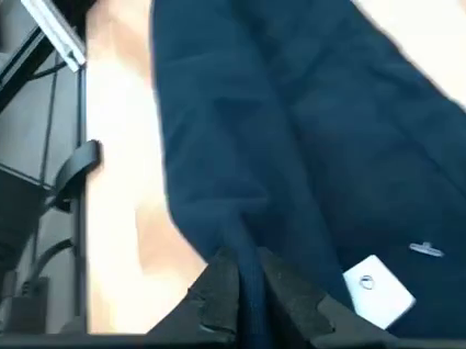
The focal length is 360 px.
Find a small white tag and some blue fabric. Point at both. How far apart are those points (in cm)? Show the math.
Small white tag: pixel (383, 300), depth ≈ 10.7 cm
Blue fabric: pixel (325, 171), depth ≈ 13.6 cm
Offset across the image ≈ 4.2 cm
Depth offset = 13.6 - 10.7 = 2.9 cm
Total distance = √(offset across the image² + depth offset²) = √(4.2² + 2.9²) = 5.1 cm
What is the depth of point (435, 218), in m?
0.108
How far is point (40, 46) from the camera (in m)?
0.455
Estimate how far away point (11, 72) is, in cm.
48.4
